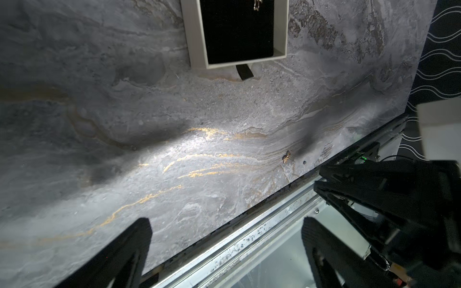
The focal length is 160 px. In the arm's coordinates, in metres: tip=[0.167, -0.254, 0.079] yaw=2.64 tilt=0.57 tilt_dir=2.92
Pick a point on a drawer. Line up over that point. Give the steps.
Drawer: pixel (197, 37)
Spot straight below the gripper: (188, 172)
Offset right in the image ~ 0.006 m
Offset up in the image ~ 0.101 m
Image right, in the arm's axes = (cos(yaw), sin(yaw)) = (cos(2.64), sin(2.64)) = (-0.877, 0.481)
Image up, in the arm's axes = (-sin(yaw), cos(yaw)) = (-0.481, -0.877)
Move = offset right * image right + offset up * image up = 0.006 * (-0.877, 0.481) + 0.101 * (-0.481, -0.877) = (-0.054, -0.086) m
Target = tip + move = (0.167, -0.254) + (-0.054, -0.086) = (0.113, -0.340) m
Distance to move = sqrt((-0.054)**2 + (-0.086)**2) = 0.102 m
Already lined up (within 0.02 m)? 0.102 >= 0.02, so no
